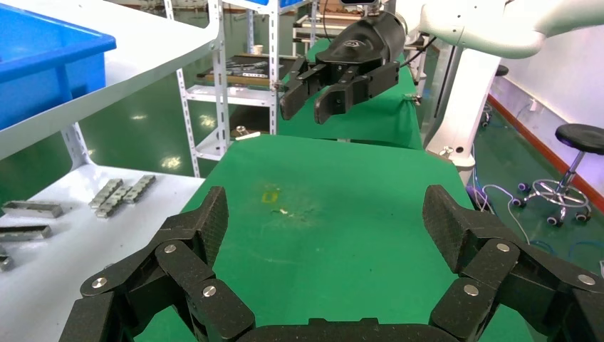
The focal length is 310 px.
Could you estimate how far the surface at (372,194) is from the camera, in cm? -> 69.2
Is the surface at (140,204) farther from the camera than the surface at (110,258), or is it the other way around? -> surface at (140,204)
Given the surface at (552,197) and the surface at (345,128), return the one farther from the camera. -> surface at (552,197)
